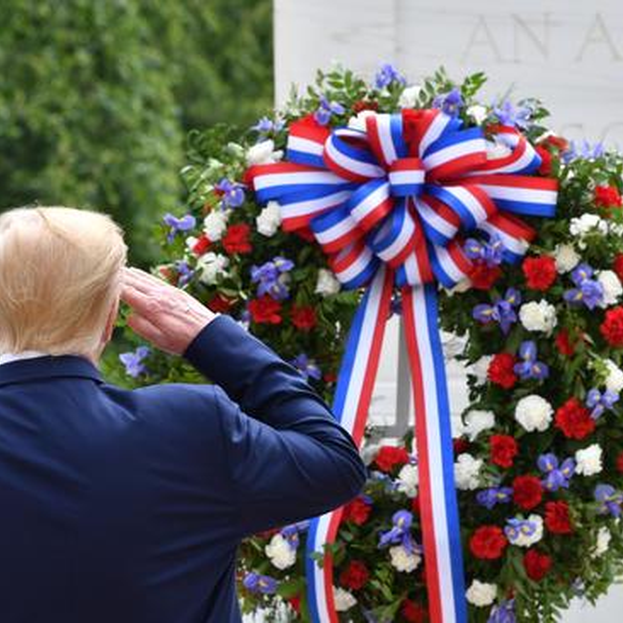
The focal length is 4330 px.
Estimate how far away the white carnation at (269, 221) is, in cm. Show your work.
Opposite edges: (269, 202), (269, 236)
Actual size ≈ 7.8 cm
Apparent size = 236 - 202 = 34 px
Depth = focal length × actual size / apparent size = 4330 × 7.8 / 34 = 993.4 cm
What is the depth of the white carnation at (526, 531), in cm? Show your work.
Opposite edges: (504, 529), (544, 529)
Actual size ≈ 8.7 cm
Apparent size = 544 - 504 = 40 px
Depth = focal length × actual size / apparent size = 4330 × 8.7 / 40 = 941.8 cm
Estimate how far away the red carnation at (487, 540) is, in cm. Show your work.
Opposite edges: (468, 542), (507, 542)
Actual size ≈ 8.4 cm
Apparent size = 507 - 468 = 39 px
Depth = focal length × actual size / apparent size = 4330 × 8.4 / 39 = 932.6 cm
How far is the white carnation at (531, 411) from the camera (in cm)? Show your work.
Opposite edges: (514, 412), (553, 412)
Actual size ≈ 8.6 cm
Apparent size = 553 - 514 = 39 px
Depth = focal length × actual size / apparent size = 4330 × 8.6 / 39 = 954.8 cm
